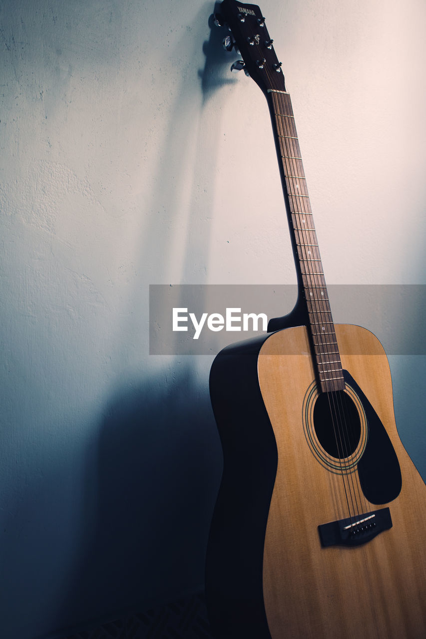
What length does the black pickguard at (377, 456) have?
19.1 cm
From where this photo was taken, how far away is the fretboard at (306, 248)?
75.1 cm
